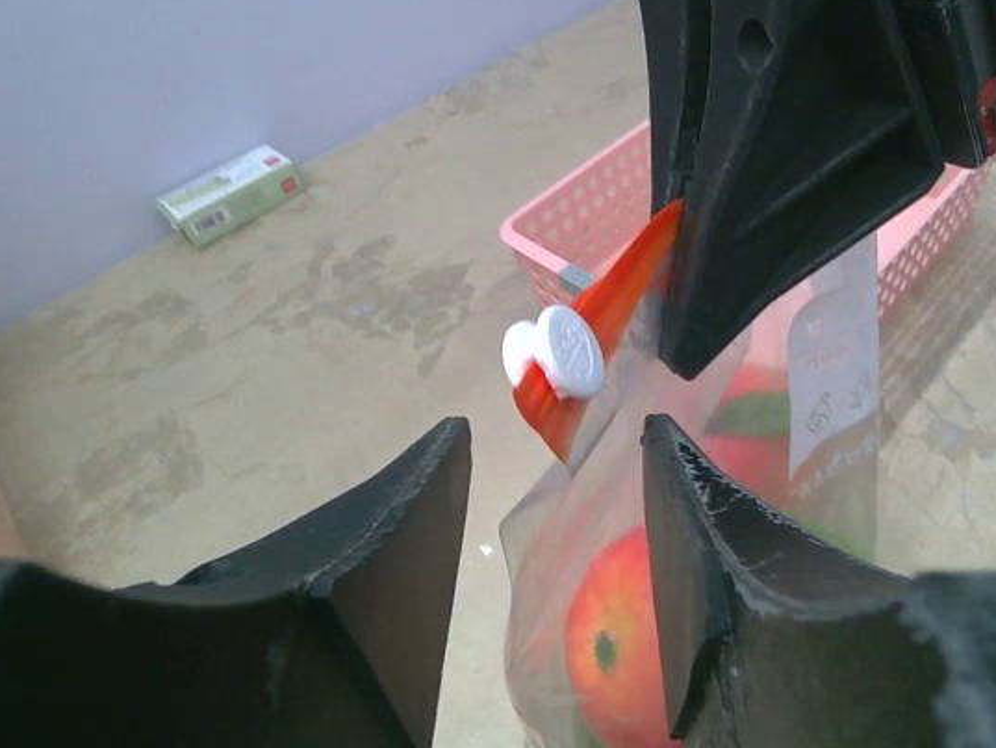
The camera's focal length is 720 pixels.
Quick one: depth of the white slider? ~13.1 centimetres
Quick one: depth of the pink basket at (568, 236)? ~49.7 centimetres
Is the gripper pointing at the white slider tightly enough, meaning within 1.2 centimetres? no
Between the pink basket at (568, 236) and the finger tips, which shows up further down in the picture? the finger tips
